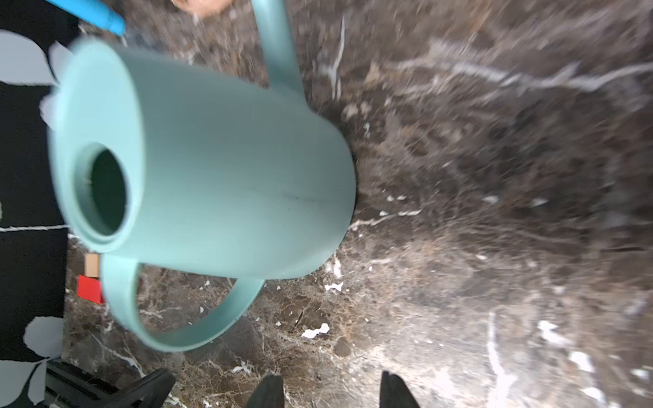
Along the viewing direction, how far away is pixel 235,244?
Approx. 16 centimetres.
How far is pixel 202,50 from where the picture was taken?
Approx. 35 centimetres.
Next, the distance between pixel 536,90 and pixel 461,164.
Approx. 7 centimetres.
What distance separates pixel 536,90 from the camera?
Approx. 20 centimetres.
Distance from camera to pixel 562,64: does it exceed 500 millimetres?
No.
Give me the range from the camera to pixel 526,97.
Approx. 20 centimetres.
